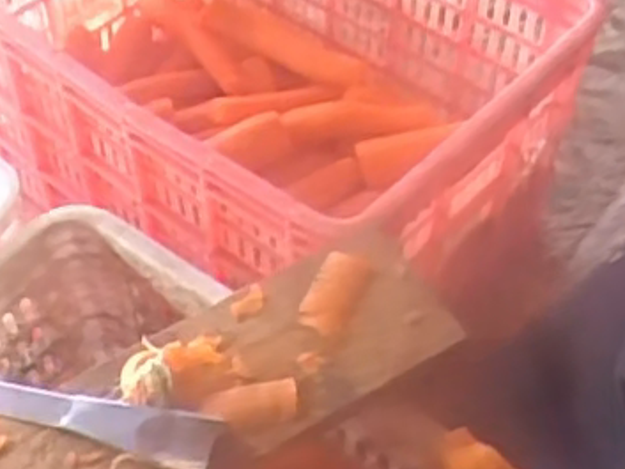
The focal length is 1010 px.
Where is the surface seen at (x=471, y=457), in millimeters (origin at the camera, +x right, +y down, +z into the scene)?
(89, 125, 580)

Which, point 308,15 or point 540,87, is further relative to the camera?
point 308,15

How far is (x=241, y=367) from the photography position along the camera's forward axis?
587 millimetres

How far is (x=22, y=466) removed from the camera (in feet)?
1.823

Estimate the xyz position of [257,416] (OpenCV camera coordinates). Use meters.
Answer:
(-0.031, 0.102, 0.569)

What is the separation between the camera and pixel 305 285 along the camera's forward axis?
62.6cm

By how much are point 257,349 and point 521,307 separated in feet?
1.437

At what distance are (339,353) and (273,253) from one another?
16.0cm

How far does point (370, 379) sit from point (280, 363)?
2.08 inches

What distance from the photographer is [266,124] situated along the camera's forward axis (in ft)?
3.218

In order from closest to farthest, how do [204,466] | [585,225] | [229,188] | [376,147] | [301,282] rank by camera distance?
[204,466] → [301,282] → [229,188] → [376,147] → [585,225]

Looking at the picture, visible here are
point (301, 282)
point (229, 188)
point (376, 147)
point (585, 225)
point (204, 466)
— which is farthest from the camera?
point (585, 225)

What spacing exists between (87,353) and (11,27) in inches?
10.69

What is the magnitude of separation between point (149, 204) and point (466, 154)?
272 millimetres

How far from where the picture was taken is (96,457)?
55.5cm

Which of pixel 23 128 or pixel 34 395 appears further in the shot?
pixel 23 128

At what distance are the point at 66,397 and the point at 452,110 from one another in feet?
1.820

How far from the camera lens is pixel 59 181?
949 mm

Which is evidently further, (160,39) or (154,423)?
(160,39)

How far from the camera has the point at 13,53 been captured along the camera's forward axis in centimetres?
84.6

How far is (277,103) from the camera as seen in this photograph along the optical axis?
0.998 meters

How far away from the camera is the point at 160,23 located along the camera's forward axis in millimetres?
1119

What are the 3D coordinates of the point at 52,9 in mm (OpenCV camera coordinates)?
(-268, -232, 1022)
